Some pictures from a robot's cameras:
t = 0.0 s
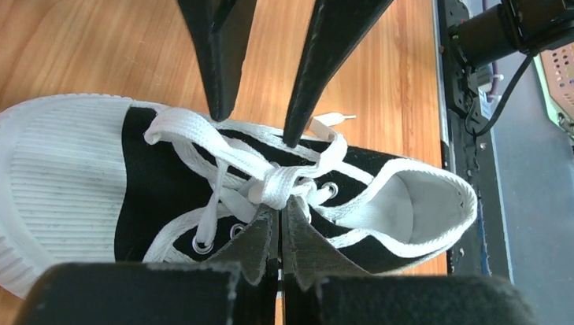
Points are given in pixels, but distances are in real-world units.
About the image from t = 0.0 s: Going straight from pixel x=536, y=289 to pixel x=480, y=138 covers 20.6cm.
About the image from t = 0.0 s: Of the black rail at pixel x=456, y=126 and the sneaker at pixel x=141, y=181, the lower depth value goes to the sneaker.
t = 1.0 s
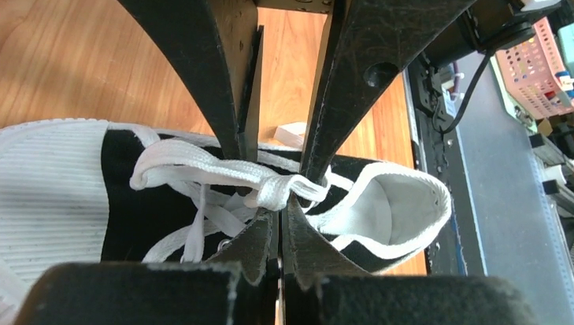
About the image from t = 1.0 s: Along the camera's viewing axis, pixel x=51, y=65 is 16.5cm out.
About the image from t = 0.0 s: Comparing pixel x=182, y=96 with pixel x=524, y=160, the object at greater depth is pixel x=524, y=160.
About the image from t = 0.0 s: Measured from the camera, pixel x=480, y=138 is 43.1cm away.
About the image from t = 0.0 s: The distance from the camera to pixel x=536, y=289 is 43.5cm.
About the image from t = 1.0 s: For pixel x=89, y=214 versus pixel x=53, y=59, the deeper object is pixel x=53, y=59.
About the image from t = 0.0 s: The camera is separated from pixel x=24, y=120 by 11.4cm.
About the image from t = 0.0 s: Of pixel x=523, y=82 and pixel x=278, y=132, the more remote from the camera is pixel x=523, y=82.
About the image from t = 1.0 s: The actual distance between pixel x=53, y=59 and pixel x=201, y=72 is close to 12.5cm.
